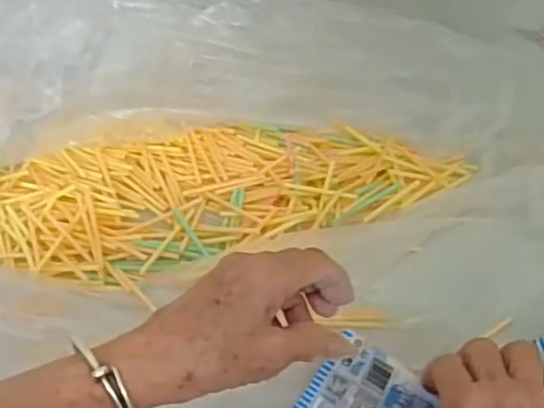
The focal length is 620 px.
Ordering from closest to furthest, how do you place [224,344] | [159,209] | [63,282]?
[224,344], [63,282], [159,209]

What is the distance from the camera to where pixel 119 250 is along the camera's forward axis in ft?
1.499

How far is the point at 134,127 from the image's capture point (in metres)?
0.528

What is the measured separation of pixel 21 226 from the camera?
465 millimetres

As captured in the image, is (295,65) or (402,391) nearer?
(402,391)

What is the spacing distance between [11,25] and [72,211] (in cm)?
16.5

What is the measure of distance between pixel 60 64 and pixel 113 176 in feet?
0.361

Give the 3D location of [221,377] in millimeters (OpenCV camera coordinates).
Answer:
(-23, 79, 276)

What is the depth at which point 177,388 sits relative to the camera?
26.8cm

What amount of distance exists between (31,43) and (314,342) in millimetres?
355

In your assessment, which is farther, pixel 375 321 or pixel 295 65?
pixel 295 65

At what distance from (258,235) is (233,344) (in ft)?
0.584

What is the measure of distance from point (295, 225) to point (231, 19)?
0.179m

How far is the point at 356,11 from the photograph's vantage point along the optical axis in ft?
1.758

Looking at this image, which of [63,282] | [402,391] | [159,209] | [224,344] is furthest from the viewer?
[159,209]

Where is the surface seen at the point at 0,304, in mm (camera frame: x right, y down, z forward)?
(-177, 65, 392)

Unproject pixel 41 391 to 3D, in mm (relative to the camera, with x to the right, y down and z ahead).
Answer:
(-98, 79, 253)

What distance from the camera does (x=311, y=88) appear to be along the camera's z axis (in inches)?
21.07

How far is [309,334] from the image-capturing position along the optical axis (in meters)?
0.322

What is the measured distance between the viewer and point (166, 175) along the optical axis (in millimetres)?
505

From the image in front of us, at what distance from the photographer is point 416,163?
49.2 centimetres

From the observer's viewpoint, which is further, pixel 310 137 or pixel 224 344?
pixel 310 137

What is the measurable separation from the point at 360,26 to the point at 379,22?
1.8cm
